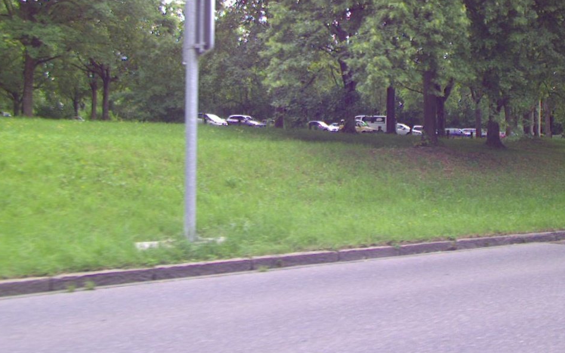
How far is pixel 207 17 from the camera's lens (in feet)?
27.8

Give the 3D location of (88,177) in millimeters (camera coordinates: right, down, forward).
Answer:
(-3633, 5, 11369)

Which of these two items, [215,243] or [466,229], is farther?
[466,229]

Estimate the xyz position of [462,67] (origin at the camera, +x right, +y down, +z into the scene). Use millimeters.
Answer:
(4746, -2737, 15037)

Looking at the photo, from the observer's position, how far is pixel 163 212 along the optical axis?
400 inches

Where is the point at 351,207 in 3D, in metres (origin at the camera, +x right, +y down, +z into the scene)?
(1.36, 0.57, 11.53)

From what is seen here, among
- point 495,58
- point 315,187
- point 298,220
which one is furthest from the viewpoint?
point 495,58

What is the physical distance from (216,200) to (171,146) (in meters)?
2.93

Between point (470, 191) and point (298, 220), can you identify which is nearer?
point (298, 220)

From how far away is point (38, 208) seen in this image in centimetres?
971

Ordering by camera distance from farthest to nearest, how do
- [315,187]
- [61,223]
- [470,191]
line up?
[470,191] → [315,187] → [61,223]

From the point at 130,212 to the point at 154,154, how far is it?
3.32m

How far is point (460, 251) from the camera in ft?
29.5

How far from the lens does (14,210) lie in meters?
9.45

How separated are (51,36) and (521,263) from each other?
90.0 feet

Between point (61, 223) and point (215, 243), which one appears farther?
point (61, 223)

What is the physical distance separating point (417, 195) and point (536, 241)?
132 inches

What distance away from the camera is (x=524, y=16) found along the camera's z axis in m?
15.5

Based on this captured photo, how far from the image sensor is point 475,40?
1571 cm

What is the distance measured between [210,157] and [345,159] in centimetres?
363

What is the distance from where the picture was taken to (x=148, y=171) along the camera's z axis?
40.3 ft

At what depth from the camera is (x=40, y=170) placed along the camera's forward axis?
11.3 metres

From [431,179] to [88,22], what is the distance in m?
29.8
